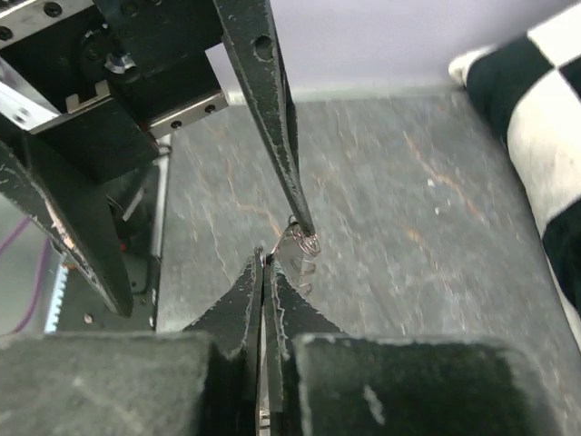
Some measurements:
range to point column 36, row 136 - 6.5 in.
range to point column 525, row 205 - 22.2 in.
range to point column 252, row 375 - 2.0 in.
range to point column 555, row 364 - 17.9 in.
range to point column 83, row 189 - 7.2 in.
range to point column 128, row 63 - 6.7 in.
